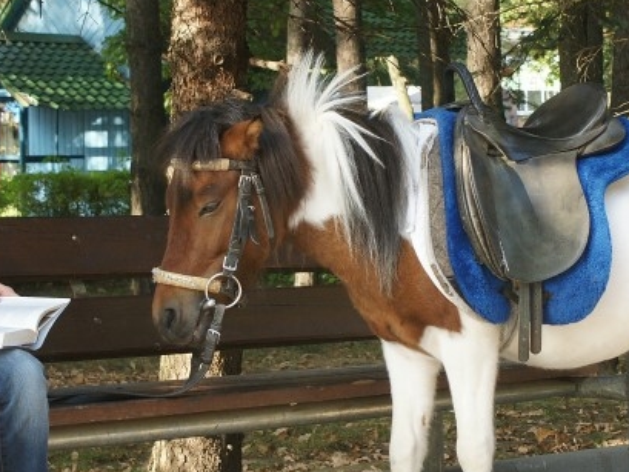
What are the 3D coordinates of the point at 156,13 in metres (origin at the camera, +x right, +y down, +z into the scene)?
(-1.65, -2.33, 16.62)

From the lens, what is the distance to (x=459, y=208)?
5.14m

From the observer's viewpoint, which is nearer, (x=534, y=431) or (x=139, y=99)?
(x=534, y=431)

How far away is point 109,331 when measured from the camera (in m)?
5.79

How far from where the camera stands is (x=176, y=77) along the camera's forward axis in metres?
6.81

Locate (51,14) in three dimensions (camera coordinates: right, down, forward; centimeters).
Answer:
(-682, -575, 4121)

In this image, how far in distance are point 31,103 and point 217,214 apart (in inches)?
1232

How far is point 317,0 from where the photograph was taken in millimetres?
7574

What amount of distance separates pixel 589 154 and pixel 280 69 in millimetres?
1080

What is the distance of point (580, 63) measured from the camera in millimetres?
10306

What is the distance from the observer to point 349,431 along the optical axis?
9322 mm

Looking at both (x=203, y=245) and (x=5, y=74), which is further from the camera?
(x=5, y=74)

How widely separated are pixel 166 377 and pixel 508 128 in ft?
7.09

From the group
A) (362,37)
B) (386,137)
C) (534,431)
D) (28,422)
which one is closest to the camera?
(28,422)

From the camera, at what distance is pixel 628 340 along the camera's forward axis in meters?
5.50

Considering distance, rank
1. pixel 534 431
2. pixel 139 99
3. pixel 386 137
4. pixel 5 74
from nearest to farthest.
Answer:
pixel 386 137, pixel 534 431, pixel 139 99, pixel 5 74

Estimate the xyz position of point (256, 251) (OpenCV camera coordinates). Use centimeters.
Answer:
(-18, 5, 501)

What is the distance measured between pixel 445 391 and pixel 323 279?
1089cm

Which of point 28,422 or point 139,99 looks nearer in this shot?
point 28,422

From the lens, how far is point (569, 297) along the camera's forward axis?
205 inches

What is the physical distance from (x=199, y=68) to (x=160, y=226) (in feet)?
3.30

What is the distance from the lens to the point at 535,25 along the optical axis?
12892 mm

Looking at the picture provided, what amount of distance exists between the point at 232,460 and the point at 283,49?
1737 centimetres
